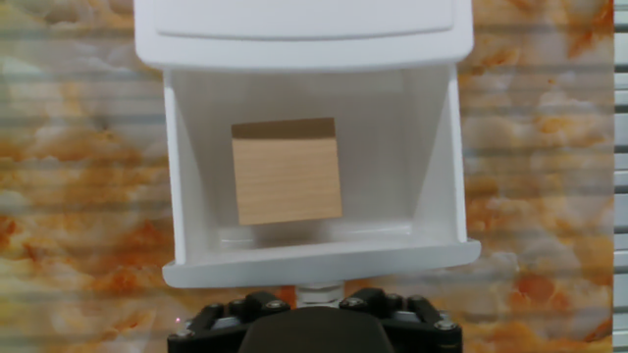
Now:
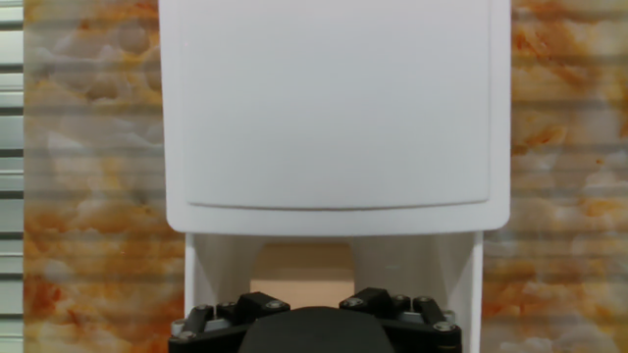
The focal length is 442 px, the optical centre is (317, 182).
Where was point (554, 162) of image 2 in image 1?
[510, 82]
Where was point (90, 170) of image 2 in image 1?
[49, 95]
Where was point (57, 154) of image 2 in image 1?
[13, 79]
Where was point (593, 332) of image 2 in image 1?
[555, 245]
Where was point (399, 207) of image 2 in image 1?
[370, 36]
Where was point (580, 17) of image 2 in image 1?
out of view
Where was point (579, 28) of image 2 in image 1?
out of view
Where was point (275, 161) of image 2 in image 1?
out of view
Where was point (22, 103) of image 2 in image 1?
out of view
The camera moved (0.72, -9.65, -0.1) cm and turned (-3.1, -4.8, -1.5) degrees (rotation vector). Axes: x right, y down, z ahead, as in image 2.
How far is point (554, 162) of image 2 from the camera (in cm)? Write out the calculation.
Match in image 1: (510, 82)
Lens distortion: small
Without the rotation = (510, 82) rotated by (3.1, 4.8, 1.5) degrees = (562, 58)
Shift in y = 58 - 162 = -104 px
Pixels from centre = 58 - 182 = -124 px
Depth = (focal length × move down - pixels from centre × move ahead) / shift = (442 × (-9.65) - (-124) × (-0.1)) / (-104) = (-4265.3 - 12.4) / (-104) = -4277.7 / (-104) = 41.1 cm
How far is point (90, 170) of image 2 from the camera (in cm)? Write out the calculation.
Match in image 1: (49, 95)
Lens distortion: small
Without the rotation = (49, 95) rotated by (3.1, 4.8, 1.5) degrees = (97, 68)
Shift in y = 68 - 170 = -102 px
Pixels from centre = 68 - 182 = -114 px
Depth = (focal length × move down - pixels from centre × move ahead) / shift = (442 × (-9.65) - (-114) × (-0.1)) / (-102) = (-4265.3 - 11.4) / (-102) = -4276.7 / (-102) = 41.9 cm
